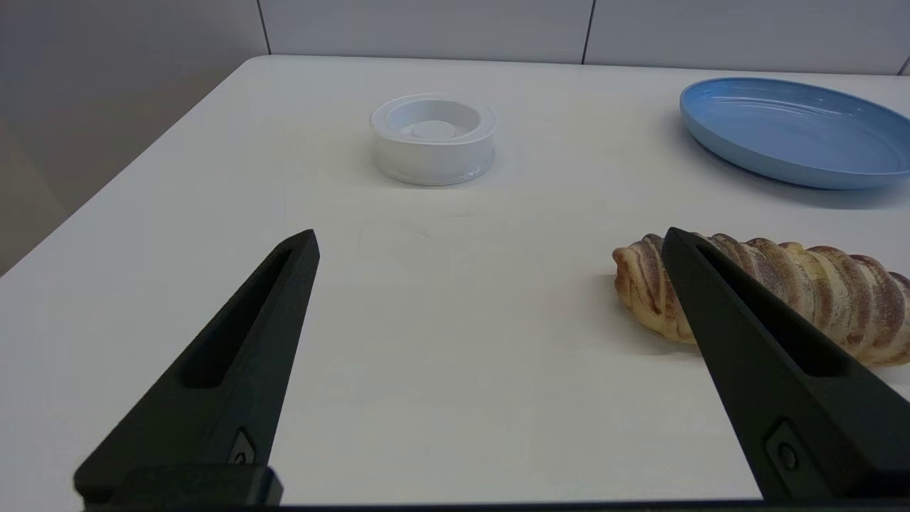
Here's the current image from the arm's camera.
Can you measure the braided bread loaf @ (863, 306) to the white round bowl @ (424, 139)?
From the braided bread loaf @ (863, 306) to the white round bowl @ (424, 139) it is 10.9 inches.
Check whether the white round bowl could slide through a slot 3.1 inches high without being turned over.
Yes.
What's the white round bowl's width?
The estimated width of the white round bowl is 3.6 inches.
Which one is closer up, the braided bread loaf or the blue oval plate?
Between the braided bread loaf and the blue oval plate, the one closer to the camera is the braided bread loaf.
